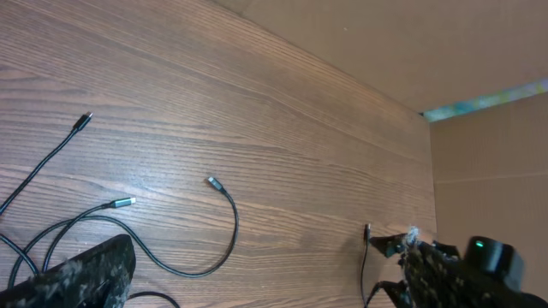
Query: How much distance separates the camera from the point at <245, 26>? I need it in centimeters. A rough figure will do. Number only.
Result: 57
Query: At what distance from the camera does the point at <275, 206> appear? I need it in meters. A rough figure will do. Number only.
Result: 0.54
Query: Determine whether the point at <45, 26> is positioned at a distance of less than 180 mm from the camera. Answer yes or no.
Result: No.
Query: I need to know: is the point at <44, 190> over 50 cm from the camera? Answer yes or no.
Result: No.
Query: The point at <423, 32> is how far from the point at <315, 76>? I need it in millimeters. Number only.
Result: 240
